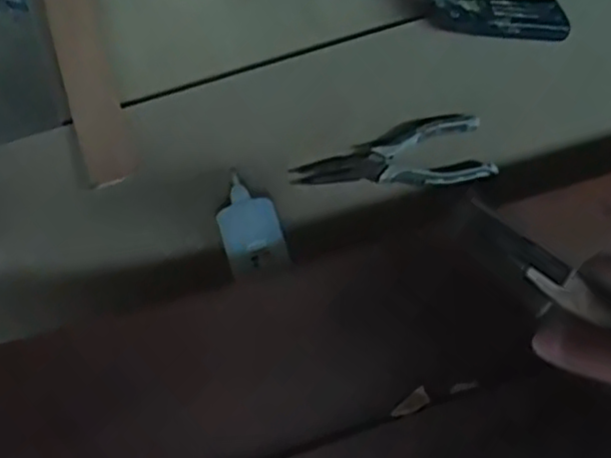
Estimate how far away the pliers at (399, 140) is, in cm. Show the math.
Edge pixels: (294, 184), (491, 163)
True size across the line of sight ≈ 16.8 cm
Size in pixels = √((491 - 294)² + (184 - 163)²) = 198 px
Focal length ≈ 740 px
Distance = focal length × true size / size in pixels = 740 × 16.8 / 198 = 62.8 cm
